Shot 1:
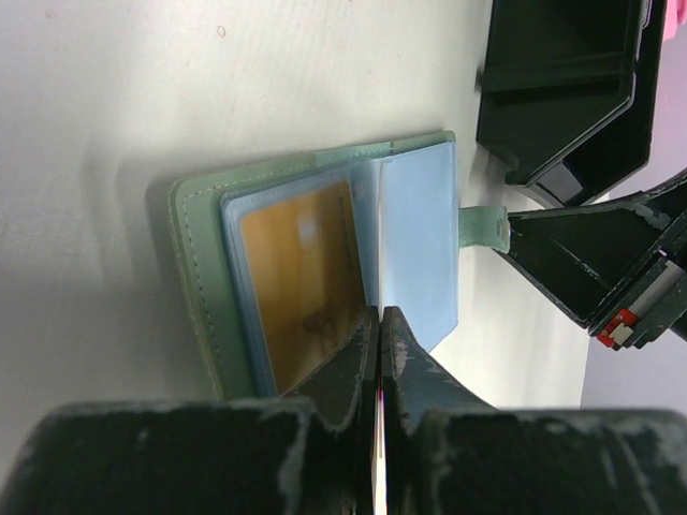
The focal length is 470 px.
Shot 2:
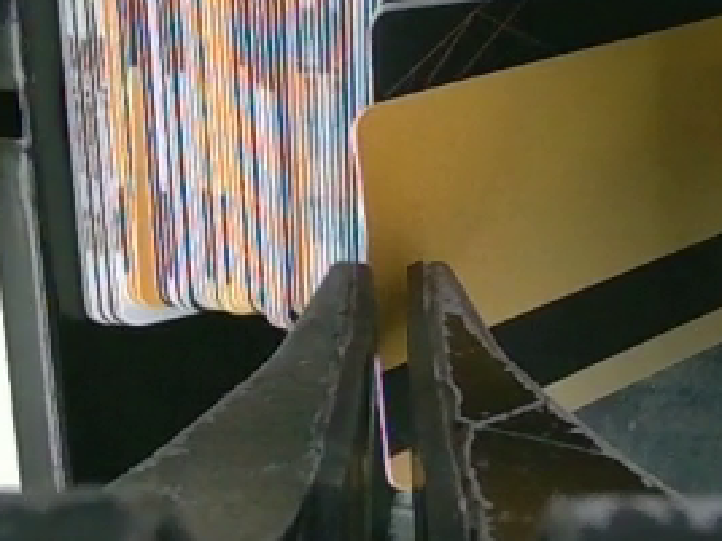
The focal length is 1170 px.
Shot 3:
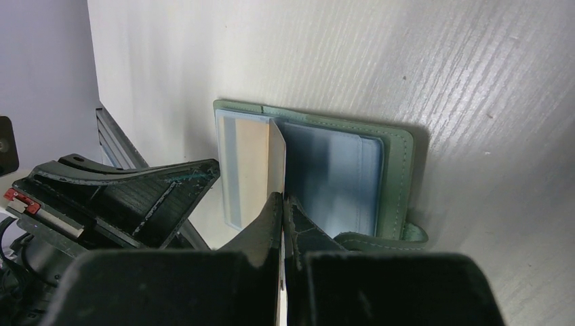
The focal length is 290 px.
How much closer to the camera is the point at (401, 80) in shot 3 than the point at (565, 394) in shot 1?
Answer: 0.40 meters.
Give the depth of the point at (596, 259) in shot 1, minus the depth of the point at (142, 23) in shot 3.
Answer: -0.08 meters.
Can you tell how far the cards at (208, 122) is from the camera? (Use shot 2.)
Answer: 0.16 meters.
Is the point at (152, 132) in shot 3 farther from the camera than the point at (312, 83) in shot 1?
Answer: Yes.
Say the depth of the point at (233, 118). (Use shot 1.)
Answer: 0.13 meters.
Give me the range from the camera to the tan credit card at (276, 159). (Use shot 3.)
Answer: 0.18 meters.
